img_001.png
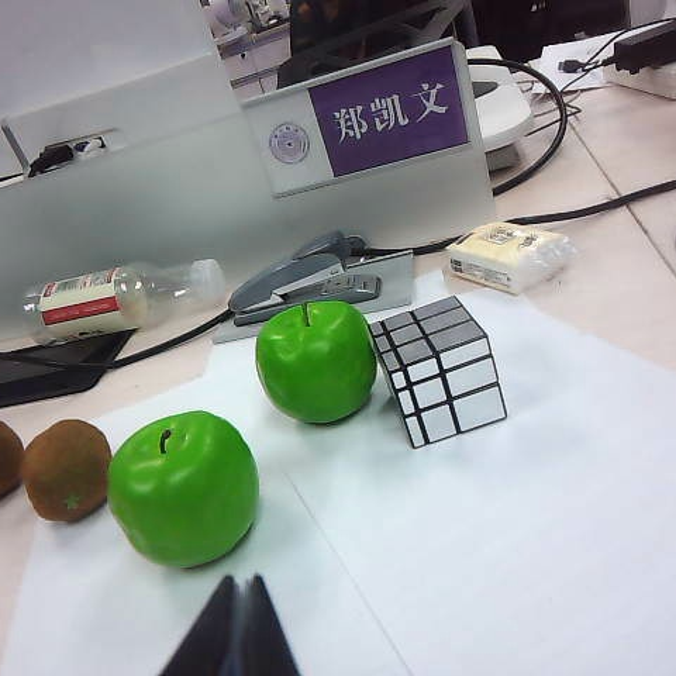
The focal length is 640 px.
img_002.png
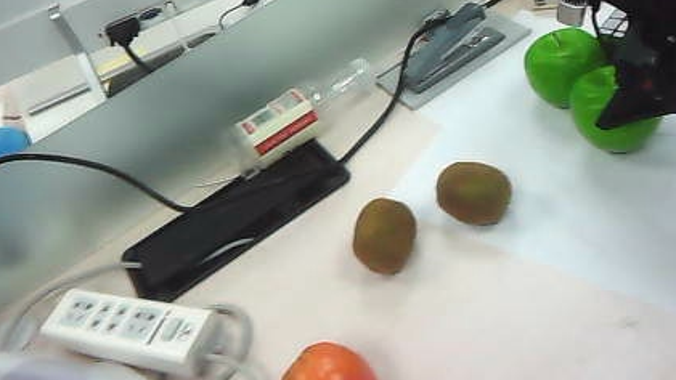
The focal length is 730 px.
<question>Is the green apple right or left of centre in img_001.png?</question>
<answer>Left.</answer>
